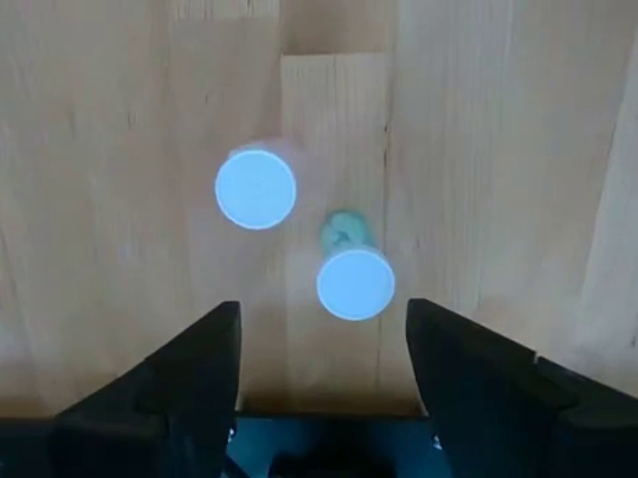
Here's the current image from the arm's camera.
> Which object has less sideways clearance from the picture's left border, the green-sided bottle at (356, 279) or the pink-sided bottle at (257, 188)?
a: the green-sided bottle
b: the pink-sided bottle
b: the pink-sided bottle
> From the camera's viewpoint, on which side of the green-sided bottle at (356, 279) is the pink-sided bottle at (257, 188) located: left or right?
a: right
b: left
b: left
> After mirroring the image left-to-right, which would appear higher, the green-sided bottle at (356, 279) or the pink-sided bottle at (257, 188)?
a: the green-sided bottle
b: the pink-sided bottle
b: the pink-sided bottle
